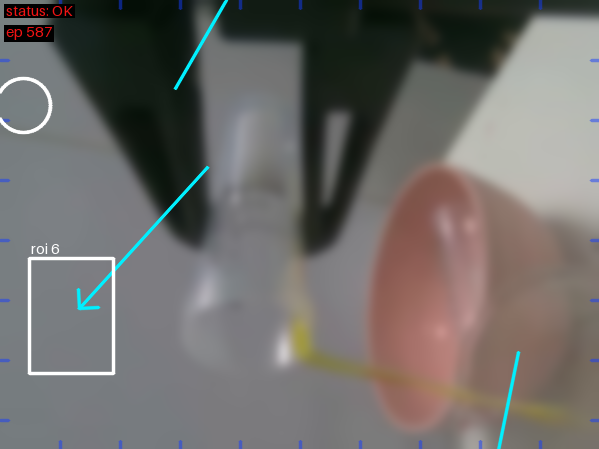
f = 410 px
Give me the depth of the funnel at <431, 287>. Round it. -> Roughly 29 cm
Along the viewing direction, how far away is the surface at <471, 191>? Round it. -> Roughly 19 cm
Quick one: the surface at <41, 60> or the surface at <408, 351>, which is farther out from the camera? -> The surface at <41, 60>
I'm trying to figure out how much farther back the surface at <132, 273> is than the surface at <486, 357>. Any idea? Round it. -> Roughly 17 cm
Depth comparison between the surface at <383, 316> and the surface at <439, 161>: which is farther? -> The surface at <439, 161>
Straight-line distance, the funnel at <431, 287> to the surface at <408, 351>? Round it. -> Roughly 5 cm
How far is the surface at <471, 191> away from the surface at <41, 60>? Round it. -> Roughly 53 cm
